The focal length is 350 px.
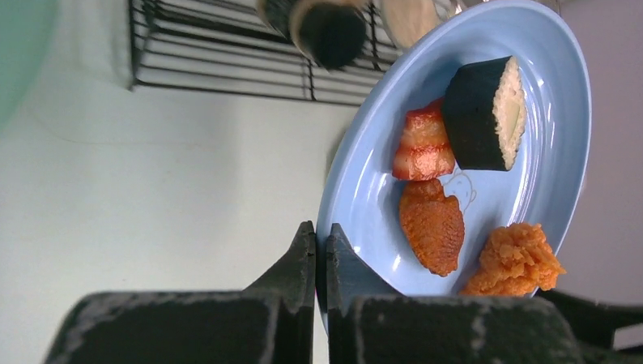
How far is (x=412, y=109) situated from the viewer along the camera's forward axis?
15.5 centimetres

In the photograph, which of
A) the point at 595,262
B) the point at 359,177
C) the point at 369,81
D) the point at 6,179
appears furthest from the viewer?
the point at 595,262

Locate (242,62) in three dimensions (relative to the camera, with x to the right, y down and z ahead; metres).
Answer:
(-0.096, -0.146, 0.425)

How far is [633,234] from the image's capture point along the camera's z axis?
0.662 metres

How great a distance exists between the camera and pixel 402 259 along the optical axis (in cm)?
18.2

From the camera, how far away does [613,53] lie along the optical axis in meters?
0.694

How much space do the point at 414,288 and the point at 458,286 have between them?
0.144 feet

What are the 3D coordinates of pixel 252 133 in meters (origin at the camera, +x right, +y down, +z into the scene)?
(-0.085, -0.060, 0.429)

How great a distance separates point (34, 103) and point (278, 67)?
0.838ft

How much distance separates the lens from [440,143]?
159 millimetres

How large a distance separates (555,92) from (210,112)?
0.335m

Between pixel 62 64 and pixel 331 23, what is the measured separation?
27.4 centimetres

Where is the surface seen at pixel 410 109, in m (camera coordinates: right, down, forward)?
(0.040, -0.033, 0.155)

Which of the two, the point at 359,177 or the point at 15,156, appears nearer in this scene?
the point at 359,177

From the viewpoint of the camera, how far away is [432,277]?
200 millimetres

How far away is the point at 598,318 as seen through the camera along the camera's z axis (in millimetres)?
381

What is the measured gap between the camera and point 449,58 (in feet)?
0.503

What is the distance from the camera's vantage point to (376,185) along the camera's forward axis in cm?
15.9

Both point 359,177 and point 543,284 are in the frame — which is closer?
point 359,177

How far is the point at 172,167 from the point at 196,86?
96 mm

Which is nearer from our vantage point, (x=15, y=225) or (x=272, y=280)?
(x=272, y=280)

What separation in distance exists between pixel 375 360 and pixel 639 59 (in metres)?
0.913

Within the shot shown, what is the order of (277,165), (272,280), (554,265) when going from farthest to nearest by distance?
(277,165) → (554,265) → (272,280)
